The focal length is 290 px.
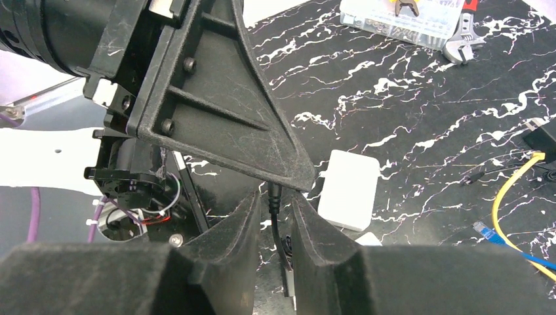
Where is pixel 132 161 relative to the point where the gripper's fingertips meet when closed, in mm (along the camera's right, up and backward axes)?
(-148, 16, -152)

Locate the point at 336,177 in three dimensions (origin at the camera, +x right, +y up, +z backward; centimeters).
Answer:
(8.0, -2.4, -39.7)

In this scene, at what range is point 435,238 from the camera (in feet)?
1.23

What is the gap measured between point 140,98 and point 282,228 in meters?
0.31

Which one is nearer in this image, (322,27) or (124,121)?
(124,121)

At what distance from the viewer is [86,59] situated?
129 millimetres

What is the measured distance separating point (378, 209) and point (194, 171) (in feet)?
0.92

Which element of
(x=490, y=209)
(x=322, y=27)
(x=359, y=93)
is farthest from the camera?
(x=322, y=27)

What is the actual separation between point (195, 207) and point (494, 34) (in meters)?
0.60

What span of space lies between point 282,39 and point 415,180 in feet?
1.16

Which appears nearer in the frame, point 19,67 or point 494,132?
point 494,132

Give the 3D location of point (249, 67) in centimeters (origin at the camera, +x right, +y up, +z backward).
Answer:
(-1.4, 4.4, -13.5)

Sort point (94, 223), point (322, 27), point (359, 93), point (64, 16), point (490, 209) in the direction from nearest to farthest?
point (64, 16), point (490, 209), point (94, 223), point (359, 93), point (322, 27)

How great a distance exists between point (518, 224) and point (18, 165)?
0.59 m

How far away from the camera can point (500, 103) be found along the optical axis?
45.3cm

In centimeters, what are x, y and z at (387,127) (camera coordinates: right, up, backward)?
(17.3, 5.2, -44.9)

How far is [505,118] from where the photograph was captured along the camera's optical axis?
44.1cm

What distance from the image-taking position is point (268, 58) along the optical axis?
53.1 centimetres

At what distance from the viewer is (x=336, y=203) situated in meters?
0.38

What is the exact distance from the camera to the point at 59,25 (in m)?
0.12

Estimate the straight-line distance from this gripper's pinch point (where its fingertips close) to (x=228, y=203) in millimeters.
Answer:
280

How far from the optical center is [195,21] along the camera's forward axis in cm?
12.2

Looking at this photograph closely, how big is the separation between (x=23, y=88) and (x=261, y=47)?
450mm

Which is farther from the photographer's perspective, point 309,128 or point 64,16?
point 309,128

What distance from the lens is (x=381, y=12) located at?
502 mm

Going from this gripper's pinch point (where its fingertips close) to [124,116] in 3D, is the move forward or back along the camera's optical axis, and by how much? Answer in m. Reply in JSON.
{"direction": "back", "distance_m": 0.034}

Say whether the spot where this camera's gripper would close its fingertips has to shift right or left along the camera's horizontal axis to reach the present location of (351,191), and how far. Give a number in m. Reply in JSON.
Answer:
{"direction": "right", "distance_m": 0.107}
